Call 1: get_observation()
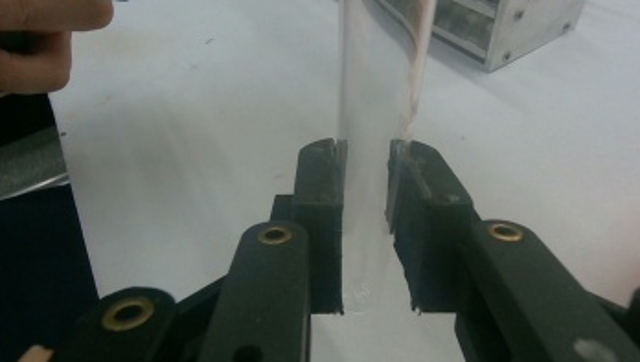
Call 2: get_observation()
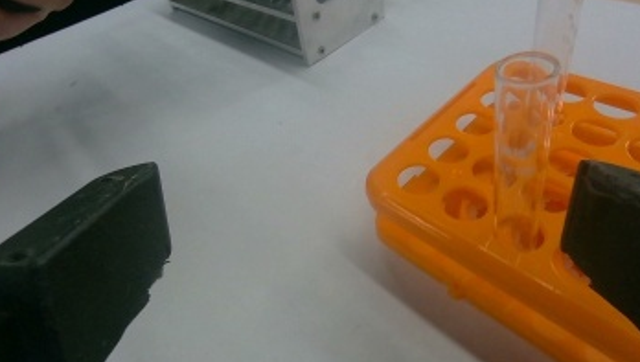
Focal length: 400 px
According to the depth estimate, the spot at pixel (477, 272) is 0.14 metres from the camera.
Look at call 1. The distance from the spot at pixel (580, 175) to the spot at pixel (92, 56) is 0.38 metres.
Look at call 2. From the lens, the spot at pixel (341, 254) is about 0.21 metres away.
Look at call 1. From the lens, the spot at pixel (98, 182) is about 0.24 metres away.
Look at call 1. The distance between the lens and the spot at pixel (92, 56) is 0.35 metres.
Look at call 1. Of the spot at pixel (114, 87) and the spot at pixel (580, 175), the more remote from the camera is the spot at pixel (114, 87).
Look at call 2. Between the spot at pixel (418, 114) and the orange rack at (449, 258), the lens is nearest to the orange rack at (449, 258).
